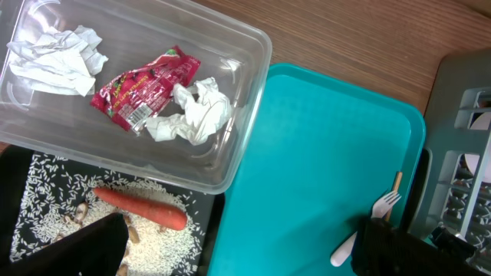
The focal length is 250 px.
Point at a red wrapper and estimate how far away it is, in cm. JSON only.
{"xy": [133, 96], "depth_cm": 32.2}
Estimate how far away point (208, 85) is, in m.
0.333
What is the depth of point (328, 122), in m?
0.396
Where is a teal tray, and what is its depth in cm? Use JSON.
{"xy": [338, 135], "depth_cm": 40.1}
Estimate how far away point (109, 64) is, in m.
0.332
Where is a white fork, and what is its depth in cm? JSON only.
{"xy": [384, 204], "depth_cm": 41.8}
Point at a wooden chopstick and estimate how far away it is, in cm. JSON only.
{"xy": [400, 172], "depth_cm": 42.1}
